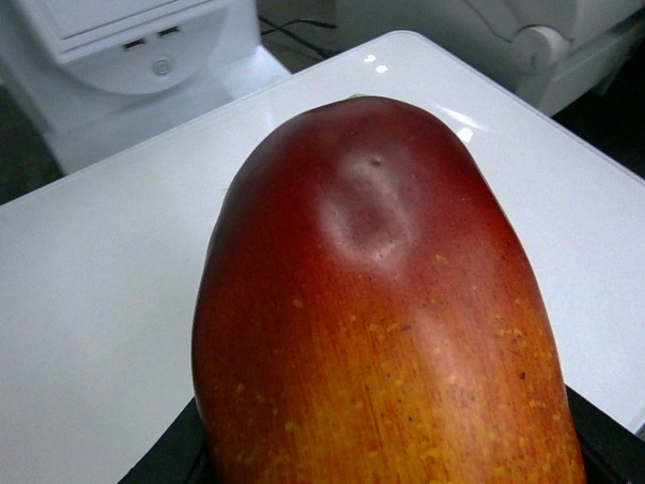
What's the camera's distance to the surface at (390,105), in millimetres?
Roughly 84 millimeters.

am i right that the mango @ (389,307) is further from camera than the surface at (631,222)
No

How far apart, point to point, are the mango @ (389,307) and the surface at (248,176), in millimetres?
Estimated: 39 millimeters.

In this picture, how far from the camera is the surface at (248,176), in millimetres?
Its depth is about 83 millimeters.

